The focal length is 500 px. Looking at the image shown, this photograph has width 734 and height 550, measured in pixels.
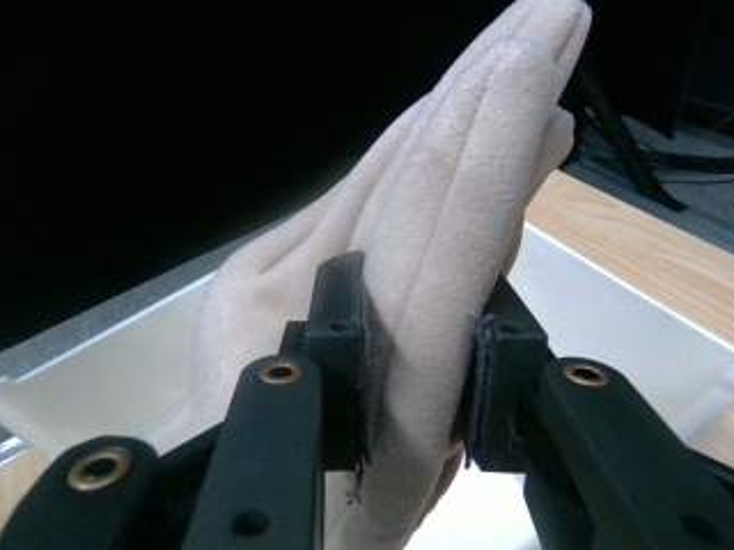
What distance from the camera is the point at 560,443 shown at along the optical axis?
0.213 ft

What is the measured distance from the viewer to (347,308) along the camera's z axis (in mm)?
84

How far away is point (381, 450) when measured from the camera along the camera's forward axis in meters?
0.09

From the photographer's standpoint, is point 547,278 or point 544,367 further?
point 547,278

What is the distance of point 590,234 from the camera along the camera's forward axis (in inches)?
17.42

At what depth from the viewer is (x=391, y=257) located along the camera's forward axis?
90mm

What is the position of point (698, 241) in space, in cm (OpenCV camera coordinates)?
(27.2, -2.7, 41.4)

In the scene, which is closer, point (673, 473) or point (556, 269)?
point (673, 473)

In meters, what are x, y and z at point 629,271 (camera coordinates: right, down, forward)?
(0.211, -0.003, 0.406)

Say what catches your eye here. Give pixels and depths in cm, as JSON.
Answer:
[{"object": "glove", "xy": [443, 264], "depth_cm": 8.5}]

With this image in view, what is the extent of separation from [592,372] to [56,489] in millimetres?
70

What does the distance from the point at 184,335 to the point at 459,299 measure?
0.833 feet

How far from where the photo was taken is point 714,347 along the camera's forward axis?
186 mm

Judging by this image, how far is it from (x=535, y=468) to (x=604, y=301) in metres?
0.18

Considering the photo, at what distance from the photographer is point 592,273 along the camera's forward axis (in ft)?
0.76

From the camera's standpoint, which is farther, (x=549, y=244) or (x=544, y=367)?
(x=549, y=244)

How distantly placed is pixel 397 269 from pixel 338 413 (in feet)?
0.09

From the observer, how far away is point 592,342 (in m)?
0.26
